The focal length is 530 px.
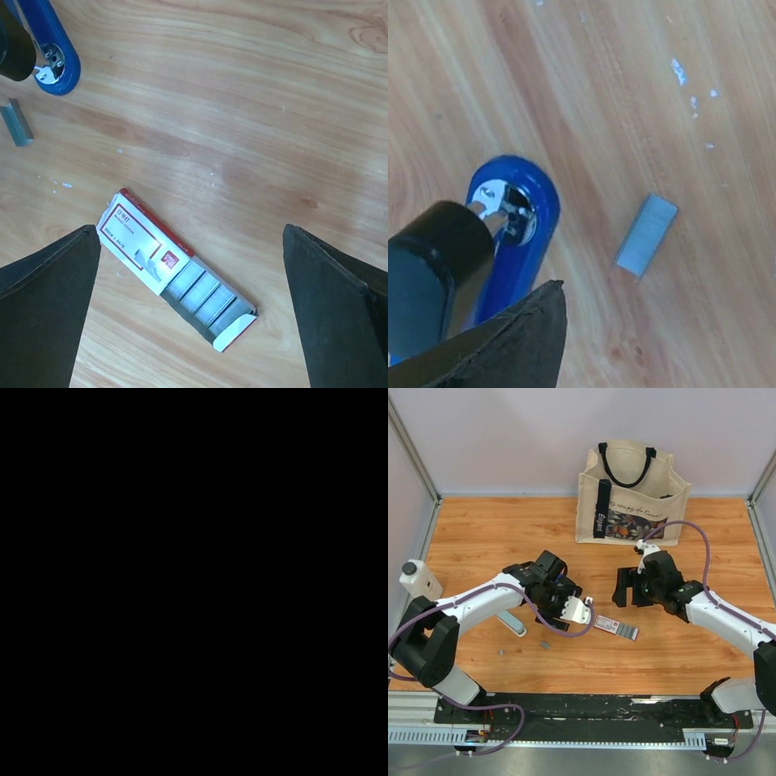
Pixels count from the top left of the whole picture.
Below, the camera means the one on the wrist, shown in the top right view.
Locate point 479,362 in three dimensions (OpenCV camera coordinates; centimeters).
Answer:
(-1.7, 2.8, 9.1)

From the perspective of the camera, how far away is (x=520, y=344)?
108 mm

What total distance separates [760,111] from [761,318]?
81 mm

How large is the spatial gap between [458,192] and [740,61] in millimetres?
129

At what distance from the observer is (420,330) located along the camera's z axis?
0.608 ft

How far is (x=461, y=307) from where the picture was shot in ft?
0.597

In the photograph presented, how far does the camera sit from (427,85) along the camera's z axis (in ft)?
0.727

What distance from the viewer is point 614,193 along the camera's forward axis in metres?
0.203

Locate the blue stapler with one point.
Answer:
(516, 229)

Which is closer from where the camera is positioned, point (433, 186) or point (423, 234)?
point (423, 234)

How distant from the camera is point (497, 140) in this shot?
21.7cm

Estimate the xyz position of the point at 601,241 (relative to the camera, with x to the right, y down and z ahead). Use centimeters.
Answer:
(0.8, 1.9, 21.3)

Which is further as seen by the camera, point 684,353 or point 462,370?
point 684,353

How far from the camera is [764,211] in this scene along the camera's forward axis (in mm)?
179

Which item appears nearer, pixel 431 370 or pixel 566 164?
pixel 431 370

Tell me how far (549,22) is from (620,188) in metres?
0.063

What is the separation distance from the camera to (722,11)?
0.163 metres

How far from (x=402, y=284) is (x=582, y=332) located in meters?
0.087
